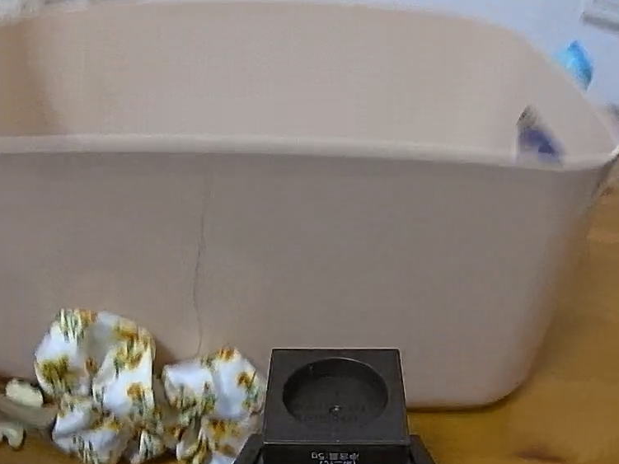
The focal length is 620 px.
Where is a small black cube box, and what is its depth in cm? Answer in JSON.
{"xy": [333, 415], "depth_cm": 12.5}
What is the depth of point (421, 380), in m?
0.220
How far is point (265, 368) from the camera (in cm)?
21.1
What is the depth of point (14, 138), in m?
0.311
